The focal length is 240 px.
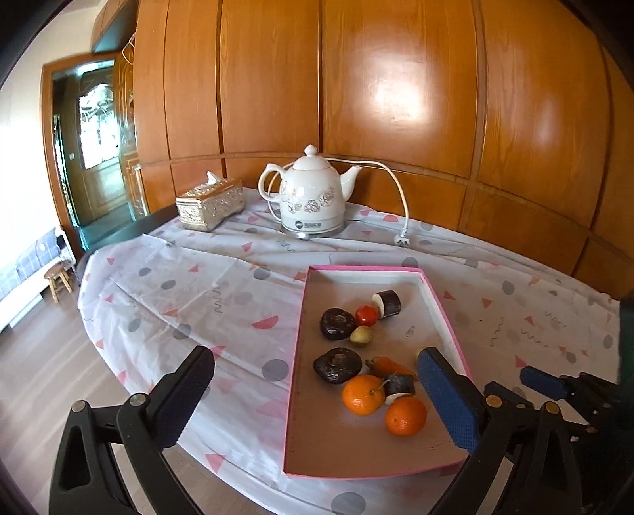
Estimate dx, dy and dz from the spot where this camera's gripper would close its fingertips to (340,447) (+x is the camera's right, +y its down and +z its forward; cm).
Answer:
(2.3, 12.4, 5.5)

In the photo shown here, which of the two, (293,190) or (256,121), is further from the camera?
(256,121)

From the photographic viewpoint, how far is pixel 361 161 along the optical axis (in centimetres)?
54.3

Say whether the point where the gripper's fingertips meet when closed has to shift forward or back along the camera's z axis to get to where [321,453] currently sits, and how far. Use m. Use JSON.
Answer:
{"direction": "forward", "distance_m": 0.051}

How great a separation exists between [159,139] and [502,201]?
52.17 inches

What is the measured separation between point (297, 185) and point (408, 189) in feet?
0.875

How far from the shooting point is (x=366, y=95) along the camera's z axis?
0.448m

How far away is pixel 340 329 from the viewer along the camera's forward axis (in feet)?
0.933

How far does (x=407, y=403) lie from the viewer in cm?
18.8

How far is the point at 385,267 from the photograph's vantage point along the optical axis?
1.258 feet

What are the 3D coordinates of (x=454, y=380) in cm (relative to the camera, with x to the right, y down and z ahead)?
(5.5, 4.1, 7.9)

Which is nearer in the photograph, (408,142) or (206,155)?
(408,142)

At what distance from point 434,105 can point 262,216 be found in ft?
1.703

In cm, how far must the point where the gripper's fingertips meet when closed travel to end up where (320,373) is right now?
12.5

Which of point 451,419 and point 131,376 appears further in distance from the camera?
point 131,376

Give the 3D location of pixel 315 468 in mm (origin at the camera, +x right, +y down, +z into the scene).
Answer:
(0, 172, 168)

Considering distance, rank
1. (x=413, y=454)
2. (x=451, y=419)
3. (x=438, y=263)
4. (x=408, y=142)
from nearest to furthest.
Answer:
1. (x=451, y=419)
2. (x=413, y=454)
3. (x=438, y=263)
4. (x=408, y=142)

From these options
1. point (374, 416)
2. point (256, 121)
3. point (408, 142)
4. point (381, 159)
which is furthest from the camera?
point (256, 121)

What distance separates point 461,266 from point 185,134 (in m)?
1.031

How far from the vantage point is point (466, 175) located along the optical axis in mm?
443

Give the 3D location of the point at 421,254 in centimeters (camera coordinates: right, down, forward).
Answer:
(19.6, -3.9, 41.9)

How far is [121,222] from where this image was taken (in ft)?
8.533

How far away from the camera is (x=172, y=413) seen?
0.066 metres

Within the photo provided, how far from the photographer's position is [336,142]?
0.551 metres

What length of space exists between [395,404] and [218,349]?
8.55 inches

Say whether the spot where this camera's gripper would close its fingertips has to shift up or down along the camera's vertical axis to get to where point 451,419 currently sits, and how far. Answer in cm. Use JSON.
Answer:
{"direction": "down", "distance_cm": 2.0}

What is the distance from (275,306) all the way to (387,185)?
40.6 cm
